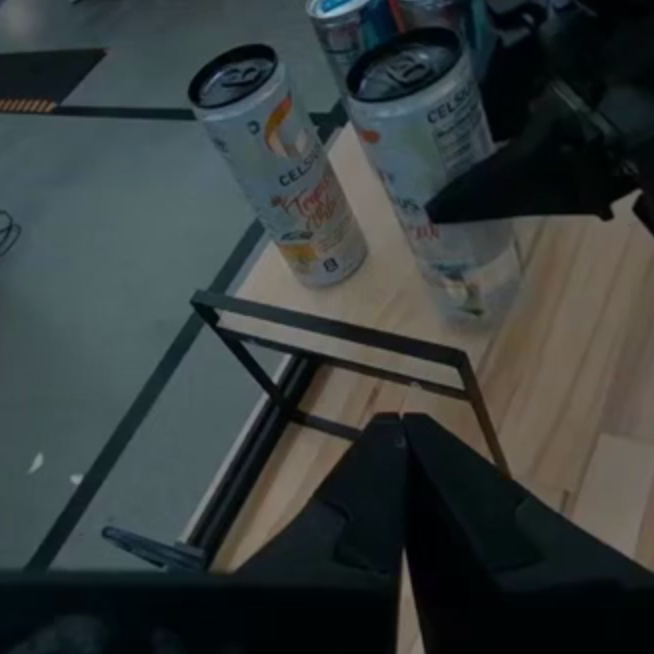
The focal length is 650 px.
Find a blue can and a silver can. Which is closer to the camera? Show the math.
Blue can: at (349, 9), depth: about 39.8 cm
Silver can: at (255, 121), depth: about 34.3 cm
Depths: 34.3 < 39.8
Closer to the camera: silver can
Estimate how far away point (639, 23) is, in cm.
27.1
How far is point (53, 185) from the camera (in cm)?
267.8
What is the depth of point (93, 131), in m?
2.83
